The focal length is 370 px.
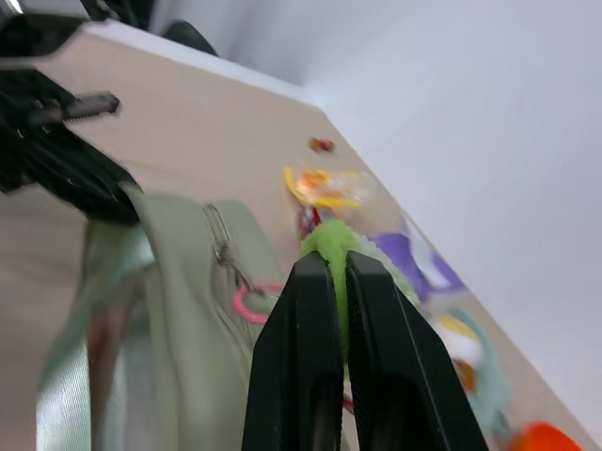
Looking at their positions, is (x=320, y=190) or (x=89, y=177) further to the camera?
(x=320, y=190)

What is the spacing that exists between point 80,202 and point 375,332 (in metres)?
0.174

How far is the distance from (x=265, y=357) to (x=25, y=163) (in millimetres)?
182

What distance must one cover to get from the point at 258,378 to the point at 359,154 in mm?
744

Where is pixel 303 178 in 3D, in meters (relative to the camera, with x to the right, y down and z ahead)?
(0.008, -0.068, 0.549)

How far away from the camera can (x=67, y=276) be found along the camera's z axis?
0.940 feet

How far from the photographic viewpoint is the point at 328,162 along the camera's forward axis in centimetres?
76.8

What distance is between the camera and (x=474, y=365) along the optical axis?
0.402 metres

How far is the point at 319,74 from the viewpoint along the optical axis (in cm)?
85.3

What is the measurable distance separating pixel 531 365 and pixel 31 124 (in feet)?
2.161

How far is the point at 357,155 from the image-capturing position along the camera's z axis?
0.782 m

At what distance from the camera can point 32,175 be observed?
0.608 ft

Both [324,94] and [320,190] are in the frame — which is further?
[324,94]

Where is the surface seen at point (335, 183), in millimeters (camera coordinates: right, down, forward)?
(53, -58, 523)

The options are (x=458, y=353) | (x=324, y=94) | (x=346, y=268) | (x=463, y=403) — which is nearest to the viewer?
(x=463, y=403)

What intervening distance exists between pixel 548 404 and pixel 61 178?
0.629 meters

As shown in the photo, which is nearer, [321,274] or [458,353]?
[321,274]

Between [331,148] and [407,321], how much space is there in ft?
2.425

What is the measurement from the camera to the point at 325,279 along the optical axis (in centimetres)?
7.7

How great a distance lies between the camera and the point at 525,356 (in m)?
0.557

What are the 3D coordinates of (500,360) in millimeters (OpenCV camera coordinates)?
(294, 196, 534)

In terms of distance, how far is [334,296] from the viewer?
0.243 ft

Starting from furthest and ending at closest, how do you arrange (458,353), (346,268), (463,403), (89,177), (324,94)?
(324,94) → (458,353) → (89,177) → (346,268) → (463,403)
